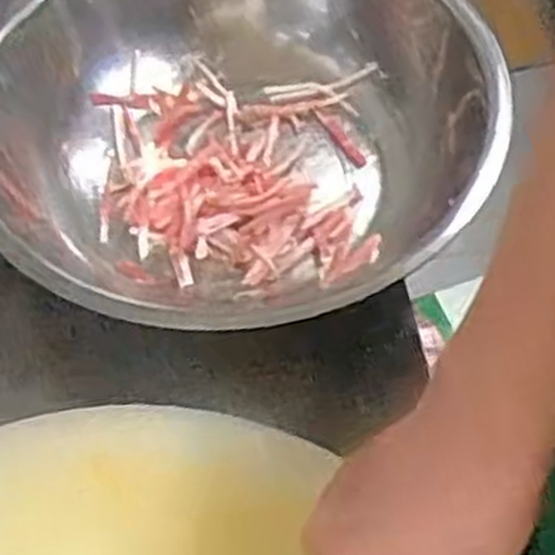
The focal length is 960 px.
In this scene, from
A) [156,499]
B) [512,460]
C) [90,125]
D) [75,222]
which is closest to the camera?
[512,460]

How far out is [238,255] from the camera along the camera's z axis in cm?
70.7

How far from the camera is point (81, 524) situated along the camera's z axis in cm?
54.0

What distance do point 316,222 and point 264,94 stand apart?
0.508ft

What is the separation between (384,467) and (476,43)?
41.0cm

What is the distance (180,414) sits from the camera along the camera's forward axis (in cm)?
56.9

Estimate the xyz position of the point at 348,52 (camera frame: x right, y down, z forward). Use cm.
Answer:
(5.8, -18.2, 78.3)

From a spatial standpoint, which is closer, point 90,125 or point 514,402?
point 514,402

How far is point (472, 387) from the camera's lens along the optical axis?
0.371 m

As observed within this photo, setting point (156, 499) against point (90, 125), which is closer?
point (156, 499)

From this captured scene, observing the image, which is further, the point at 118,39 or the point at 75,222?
the point at 118,39

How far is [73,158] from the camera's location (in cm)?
74.5

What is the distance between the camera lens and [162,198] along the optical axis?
72.2 cm

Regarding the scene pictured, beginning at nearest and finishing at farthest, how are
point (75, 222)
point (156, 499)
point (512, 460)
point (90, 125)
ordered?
point (512, 460), point (156, 499), point (75, 222), point (90, 125)

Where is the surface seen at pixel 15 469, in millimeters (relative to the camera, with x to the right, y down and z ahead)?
(-152, 111, 557)

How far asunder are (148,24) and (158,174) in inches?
5.86

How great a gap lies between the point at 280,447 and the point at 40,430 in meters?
0.142

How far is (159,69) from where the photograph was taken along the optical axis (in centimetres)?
80.7

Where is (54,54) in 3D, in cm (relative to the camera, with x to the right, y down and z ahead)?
(-17.1, -17.1, 74.6)

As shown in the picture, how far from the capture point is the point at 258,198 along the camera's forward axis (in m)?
0.716

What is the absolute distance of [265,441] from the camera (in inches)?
21.94

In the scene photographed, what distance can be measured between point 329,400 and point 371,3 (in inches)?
13.19

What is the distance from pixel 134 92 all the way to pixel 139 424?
339 mm
